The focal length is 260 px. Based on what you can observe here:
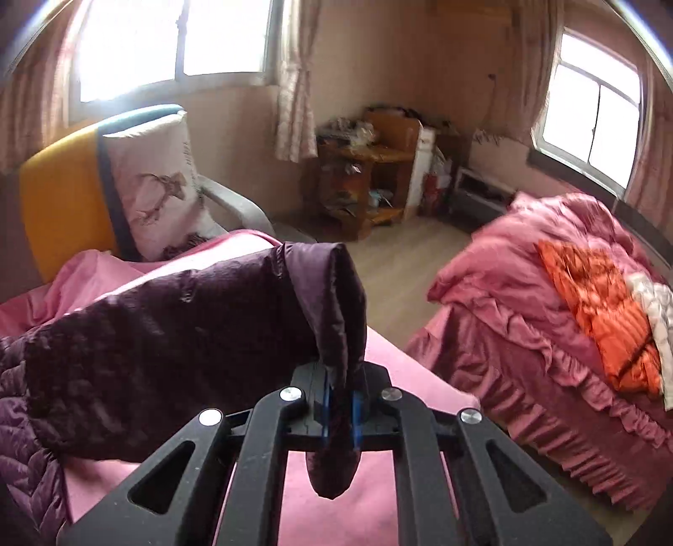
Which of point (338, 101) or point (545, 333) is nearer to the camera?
point (545, 333)

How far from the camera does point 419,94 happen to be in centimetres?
190.7

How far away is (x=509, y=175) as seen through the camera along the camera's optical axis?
1725 mm

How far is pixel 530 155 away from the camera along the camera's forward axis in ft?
4.976

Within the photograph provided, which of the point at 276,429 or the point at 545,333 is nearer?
the point at 276,429

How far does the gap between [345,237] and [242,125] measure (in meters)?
0.913

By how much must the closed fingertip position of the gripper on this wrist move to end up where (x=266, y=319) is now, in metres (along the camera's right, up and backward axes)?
(-0.038, 0.016, 0.000)

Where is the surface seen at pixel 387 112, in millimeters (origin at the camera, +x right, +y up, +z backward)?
(376, 1258, -1606)

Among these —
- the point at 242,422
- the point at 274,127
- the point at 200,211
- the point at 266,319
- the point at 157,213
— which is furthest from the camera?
the point at 274,127

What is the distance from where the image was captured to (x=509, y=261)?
21.29 inches

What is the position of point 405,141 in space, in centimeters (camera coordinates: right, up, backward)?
(47.3, 95.9, -154.6)

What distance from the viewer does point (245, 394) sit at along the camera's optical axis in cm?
13.5

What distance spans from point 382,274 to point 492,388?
0.903 metres

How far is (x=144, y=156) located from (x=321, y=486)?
945 millimetres

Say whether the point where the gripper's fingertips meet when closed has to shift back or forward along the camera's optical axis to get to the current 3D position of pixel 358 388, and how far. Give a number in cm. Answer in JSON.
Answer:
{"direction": "back", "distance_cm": 4.2}

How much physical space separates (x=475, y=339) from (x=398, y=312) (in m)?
0.589

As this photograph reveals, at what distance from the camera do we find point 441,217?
6.797 ft

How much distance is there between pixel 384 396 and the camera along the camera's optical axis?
0.255ft

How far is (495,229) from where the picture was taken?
70.9cm

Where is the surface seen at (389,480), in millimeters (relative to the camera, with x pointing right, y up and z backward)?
(47, -179, -178)

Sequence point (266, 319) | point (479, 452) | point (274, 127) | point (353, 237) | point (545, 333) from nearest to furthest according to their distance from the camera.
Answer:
point (479, 452)
point (266, 319)
point (545, 333)
point (274, 127)
point (353, 237)

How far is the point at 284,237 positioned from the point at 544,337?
4.368 feet

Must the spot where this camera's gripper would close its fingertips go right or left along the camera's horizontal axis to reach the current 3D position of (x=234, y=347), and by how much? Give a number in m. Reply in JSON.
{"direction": "left", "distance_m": 0.057}

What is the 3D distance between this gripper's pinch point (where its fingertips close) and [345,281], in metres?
0.047

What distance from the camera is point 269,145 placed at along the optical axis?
1301 millimetres

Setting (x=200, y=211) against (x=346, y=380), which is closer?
(x=346, y=380)

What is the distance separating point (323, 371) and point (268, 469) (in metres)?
0.050
